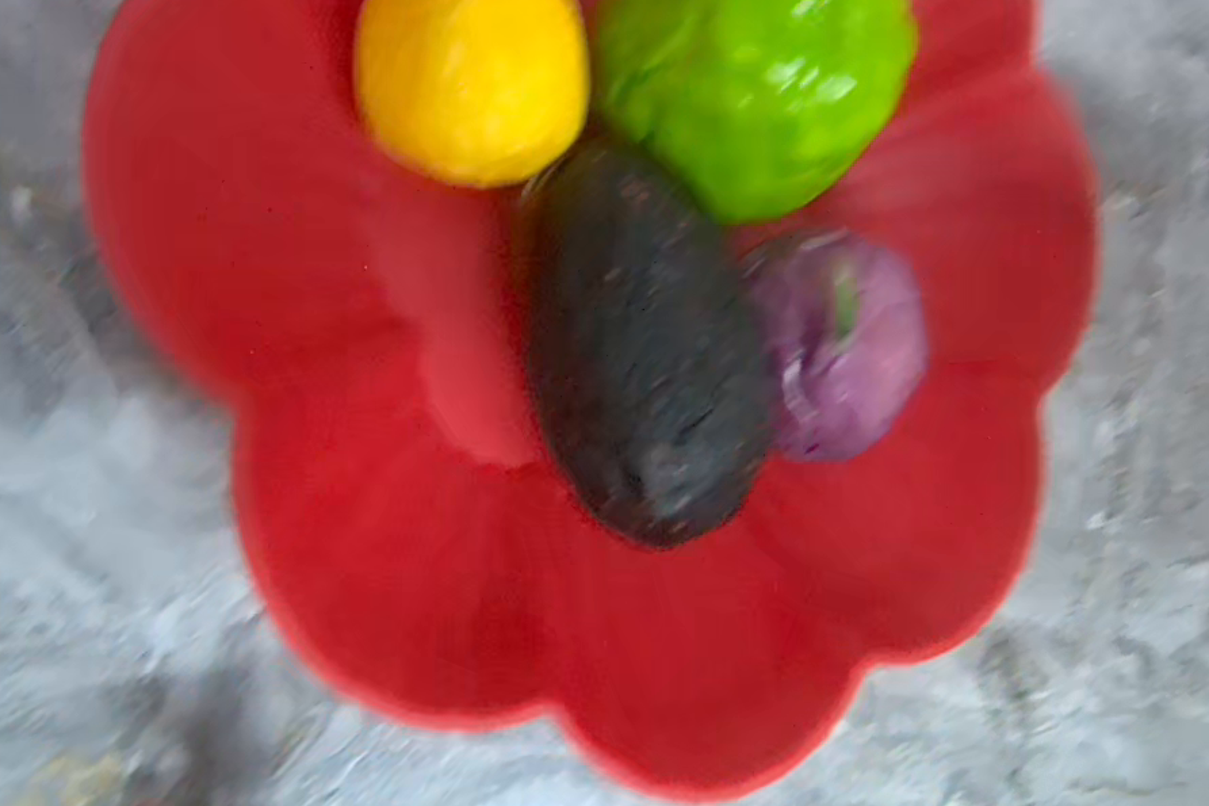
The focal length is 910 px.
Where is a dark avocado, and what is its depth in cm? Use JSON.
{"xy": [650, 381], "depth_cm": 20.2}
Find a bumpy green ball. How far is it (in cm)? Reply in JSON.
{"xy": [758, 26], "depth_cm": 19.7}
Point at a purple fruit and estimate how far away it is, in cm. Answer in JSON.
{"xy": [840, 302], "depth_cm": 22.0}
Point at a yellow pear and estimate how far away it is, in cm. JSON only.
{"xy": [470, 19], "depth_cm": 19.0}
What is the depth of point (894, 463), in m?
0.265
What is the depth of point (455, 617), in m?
0.208
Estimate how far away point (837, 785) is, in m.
0.288
